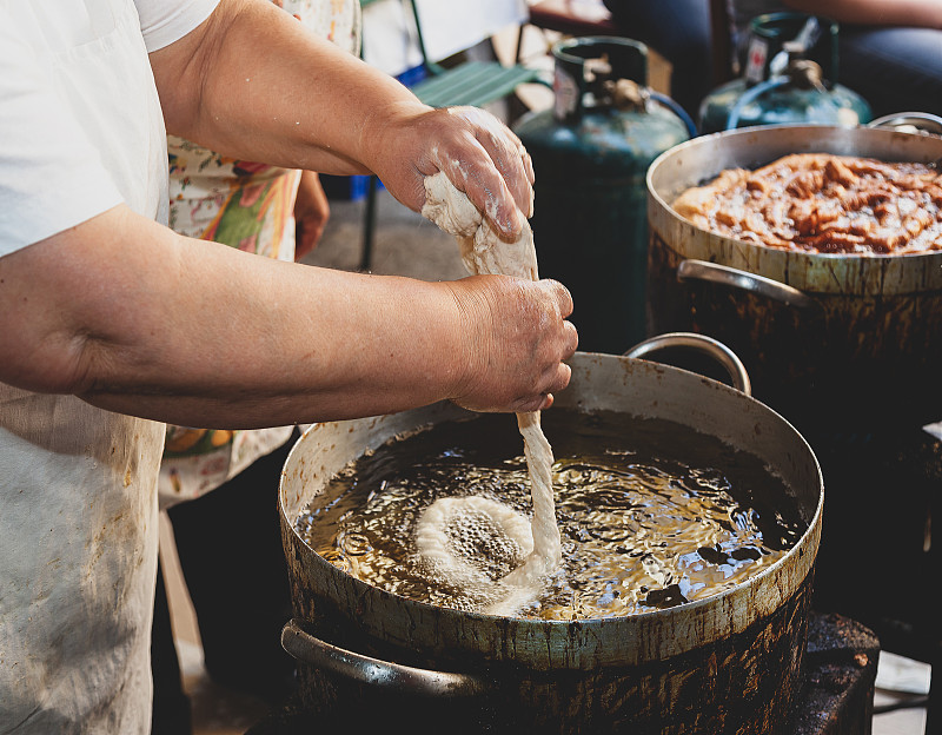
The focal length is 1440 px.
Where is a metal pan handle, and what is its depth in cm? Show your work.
Pixel: (376, 667)
Endpoints: (282, 643), (484, 690)
Size in pixels = √((484 - 282)² + (690 - 643)²) = 207 px
True size ≈ 15.5 cm
Distance = focal length × true size / size in pixels = 1440 × 15.5 / 207 = 107.8 cm
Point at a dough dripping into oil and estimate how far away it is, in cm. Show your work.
Pixel: (530, 428)
Endpoints: (442, 173), (519, 604)
Size in pixels = √((519 - 442)² + (604 - 173)²) = 438 px
True size ≈ 37.5 cm
Distance = focal length × true size / size in pixels = 1440 × 37.5 / 438 = 123.3 cm
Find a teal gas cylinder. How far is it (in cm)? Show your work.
Pixel: (598, 183)
Endpoints: (596, 350), (601, 39)
Size in pixels = √((601 - 596)² + (350 - 39)²) = 311 px
True size ≈ 50.1 cm
Distance = focal length × true size / size in pixels = 1440 × 50.1 / 311 = 232.0 cm
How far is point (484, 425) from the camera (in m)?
1.459
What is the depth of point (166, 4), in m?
1.322
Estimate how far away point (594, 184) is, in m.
2.280
